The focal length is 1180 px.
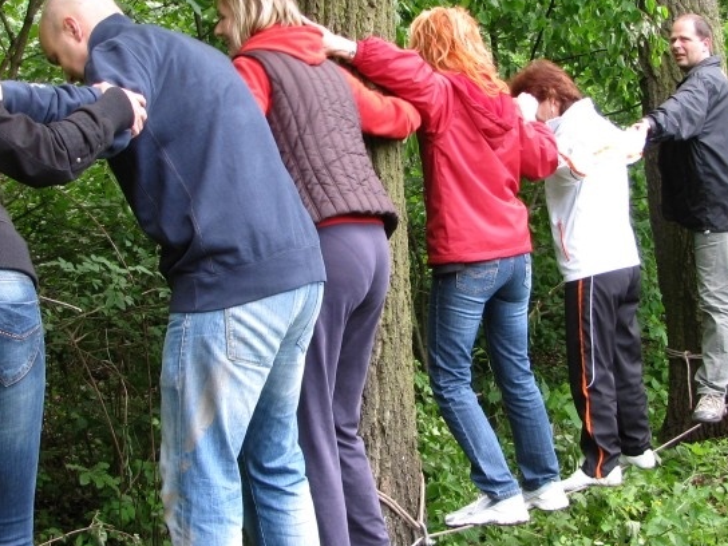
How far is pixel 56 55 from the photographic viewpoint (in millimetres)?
3353

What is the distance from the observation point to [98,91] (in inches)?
118

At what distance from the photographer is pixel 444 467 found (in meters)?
5.86

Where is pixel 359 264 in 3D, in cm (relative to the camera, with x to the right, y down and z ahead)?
(-2, -3, 365)

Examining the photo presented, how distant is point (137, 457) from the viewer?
18.4 feet

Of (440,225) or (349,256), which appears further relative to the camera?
(440,225)

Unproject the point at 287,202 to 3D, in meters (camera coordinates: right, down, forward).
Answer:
(-0.21, -0.19, 3.26)

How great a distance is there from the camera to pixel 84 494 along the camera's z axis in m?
5.84

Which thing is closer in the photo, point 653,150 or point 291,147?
point 291,147

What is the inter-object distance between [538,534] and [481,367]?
3.62 metres

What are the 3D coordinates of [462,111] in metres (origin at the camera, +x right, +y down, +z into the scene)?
(0.38, -0.62, 4.56)

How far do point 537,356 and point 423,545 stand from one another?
4796 millimetres

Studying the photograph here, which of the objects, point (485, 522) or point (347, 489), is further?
point (485, 522)

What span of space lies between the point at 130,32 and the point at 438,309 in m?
1.90

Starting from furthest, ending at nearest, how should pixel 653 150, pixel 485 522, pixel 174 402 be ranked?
pixel 653 150
pixel 485 522
pixel 174 402

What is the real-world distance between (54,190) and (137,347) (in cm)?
85

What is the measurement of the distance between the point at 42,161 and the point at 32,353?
1.53ft

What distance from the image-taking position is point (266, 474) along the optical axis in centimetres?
340

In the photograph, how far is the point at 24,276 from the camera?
2.82 meters

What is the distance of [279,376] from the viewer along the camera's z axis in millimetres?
3336

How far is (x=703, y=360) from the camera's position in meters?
6.84

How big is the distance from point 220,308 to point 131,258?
106 inches

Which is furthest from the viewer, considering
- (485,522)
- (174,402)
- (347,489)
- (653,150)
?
(653,150)
